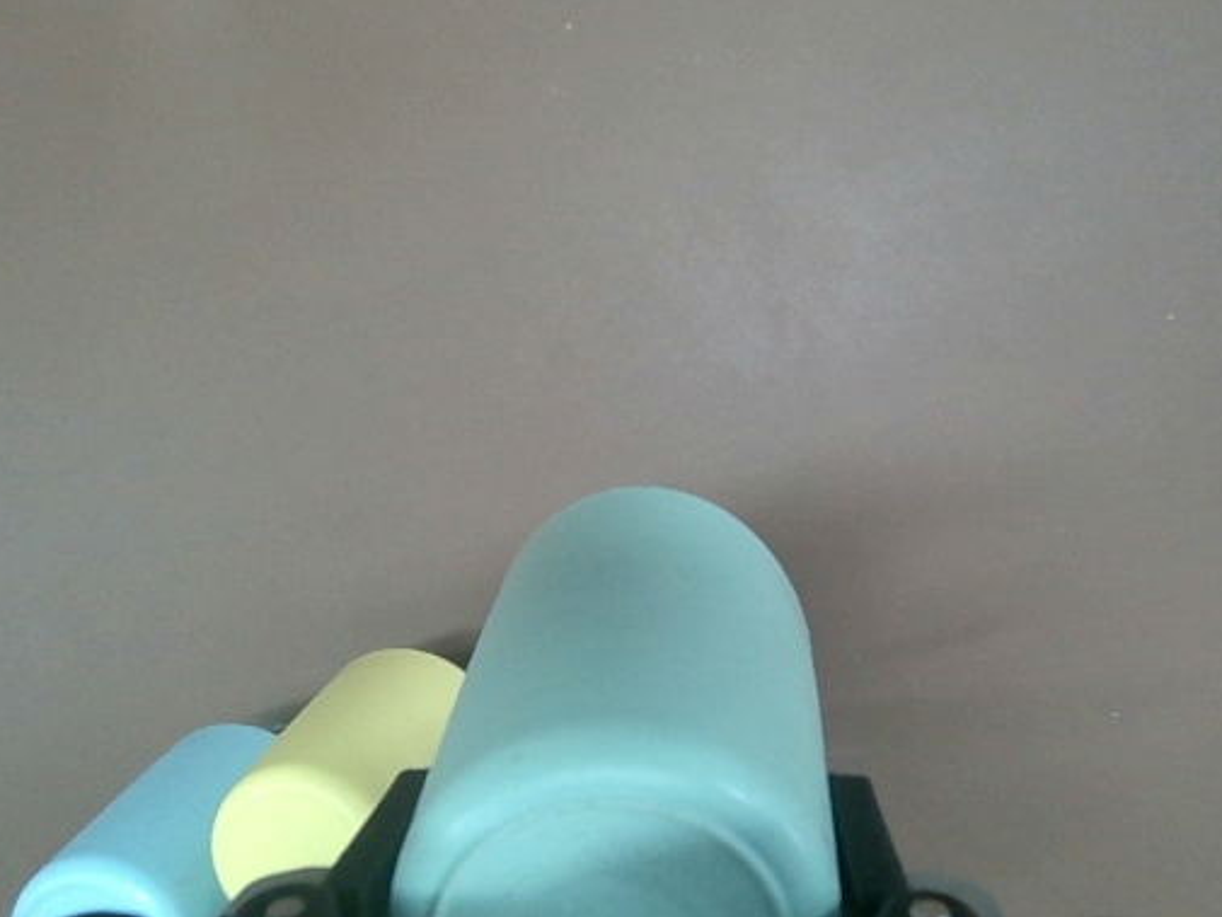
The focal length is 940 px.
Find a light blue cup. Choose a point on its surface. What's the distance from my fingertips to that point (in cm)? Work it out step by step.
Where the fingertips would meet: pixel (641, 818), depth ≈ 16.4 cm
Light blue cup: pixel (613, 886), depth ≈ 11.0 cm
Forward = object depth − fingertip depth = 11.0 − 16.4 = -5.4 cm
Right of the fingertips ≈ 0.0 cm
Down from the fingertips ≈ -1.1 cm
Straight-line distance = √(forward² + right² + down²) = √((-5.4)² + 0.0² + (-1.1)²) = 5.5 cm
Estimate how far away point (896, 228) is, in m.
0.402
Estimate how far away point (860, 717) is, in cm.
42.5
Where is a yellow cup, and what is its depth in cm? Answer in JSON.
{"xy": [371, 727], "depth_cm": 30.4}
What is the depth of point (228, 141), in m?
0.420
